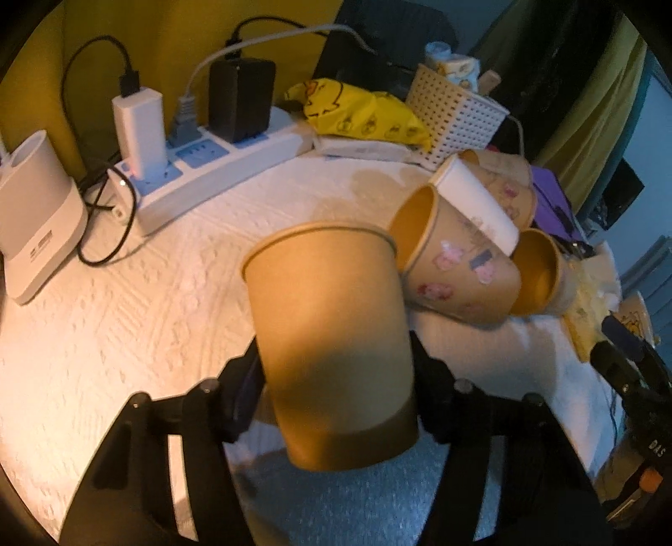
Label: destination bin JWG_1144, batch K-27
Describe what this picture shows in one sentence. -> A black gripper is around a plain brown paper cup above a table with a light cloth, with more cups, a white power strip, a yellow packet and a small basket behind it.
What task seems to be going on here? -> The gripper seems to be picking up or moving a paper cup.
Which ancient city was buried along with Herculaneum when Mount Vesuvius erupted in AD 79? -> Pompeii was buried along with Herculaneum in that eruption.
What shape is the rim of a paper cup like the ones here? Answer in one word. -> Round
Quick one: the plain brown cup seen at (327, 336) or the spot at (483, 359), which is farther out from the camera? -> The spot at (483, 359).
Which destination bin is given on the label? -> Bin JWG_1144
